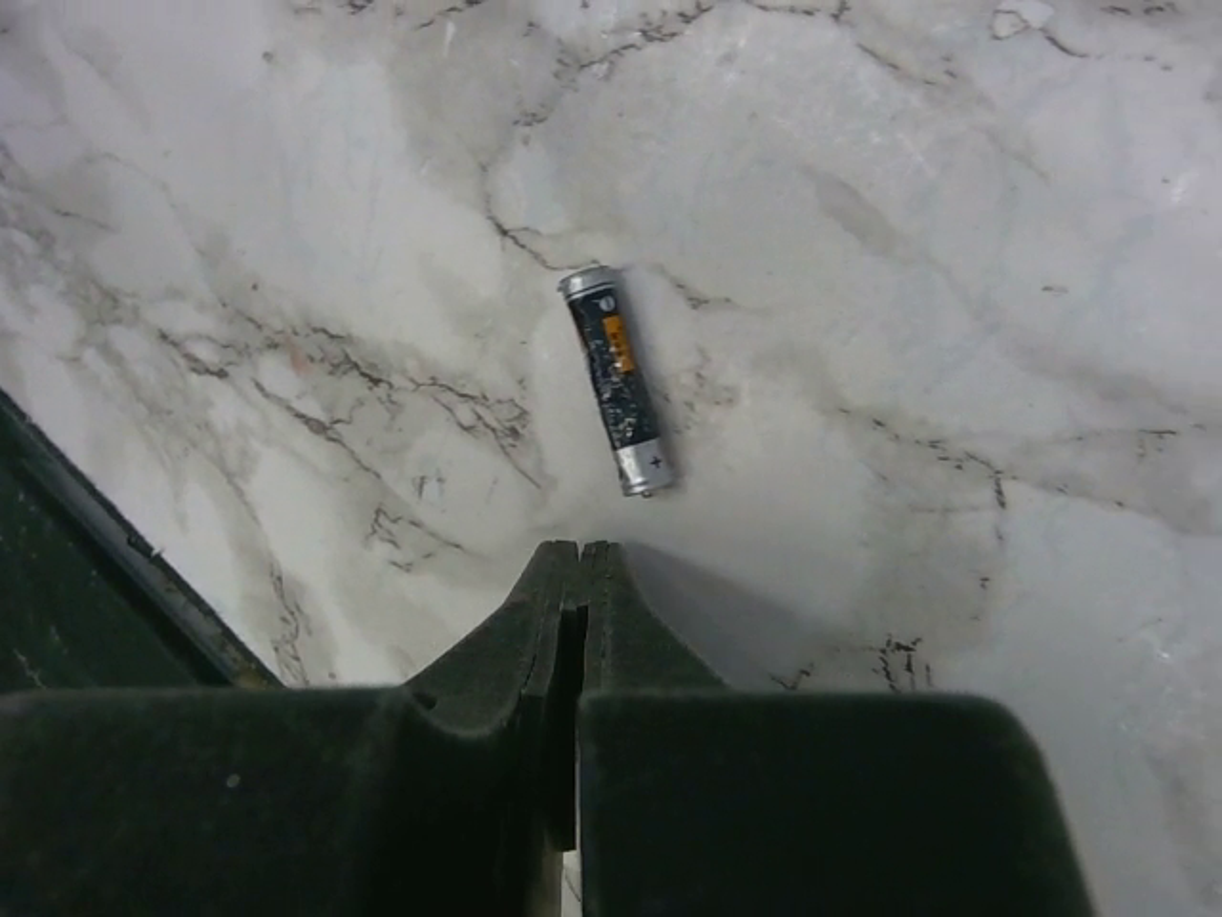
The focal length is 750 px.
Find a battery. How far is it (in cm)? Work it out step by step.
Position in the image: (592, 291)
Edge pixels: (585, 269), (654, 490)
Size in pixels = √((654 − 585)² + (490 − 269)²) = 232 px
Actual size ≈ 4.3 cm
Depth = focal length × actual size / size in pixels = 750 × 4.3 / 232 = 13.9 cm
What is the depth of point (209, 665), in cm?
24.4
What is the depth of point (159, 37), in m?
0.19
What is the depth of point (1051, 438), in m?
0.11
